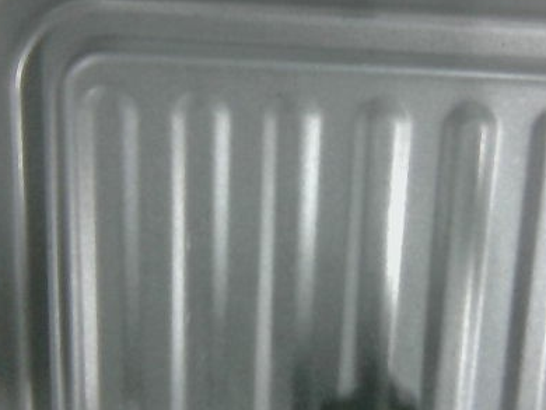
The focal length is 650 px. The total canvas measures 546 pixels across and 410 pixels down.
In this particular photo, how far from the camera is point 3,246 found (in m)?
0.15

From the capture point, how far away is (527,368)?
6.00 inches

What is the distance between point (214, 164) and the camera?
0.15 m

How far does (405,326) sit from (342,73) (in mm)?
61

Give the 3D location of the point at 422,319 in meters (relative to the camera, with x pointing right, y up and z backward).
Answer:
(0.035, -0.027, -0.152)

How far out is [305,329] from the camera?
0.15 meters

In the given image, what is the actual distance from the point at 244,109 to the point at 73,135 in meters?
0.04

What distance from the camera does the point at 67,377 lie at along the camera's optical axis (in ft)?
0.52

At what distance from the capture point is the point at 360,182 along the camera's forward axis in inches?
5.83

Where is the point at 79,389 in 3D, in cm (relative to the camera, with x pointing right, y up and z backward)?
(-4.6, -4.4, -15.8)

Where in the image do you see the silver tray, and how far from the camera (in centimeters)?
(154,249), 15.3 centimeters

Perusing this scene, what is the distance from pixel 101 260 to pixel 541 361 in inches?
4.22

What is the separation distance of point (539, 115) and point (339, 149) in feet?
0.15

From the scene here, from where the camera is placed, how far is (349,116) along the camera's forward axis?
14.6 centimetres

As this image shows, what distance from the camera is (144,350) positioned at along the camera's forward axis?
0.513 feet
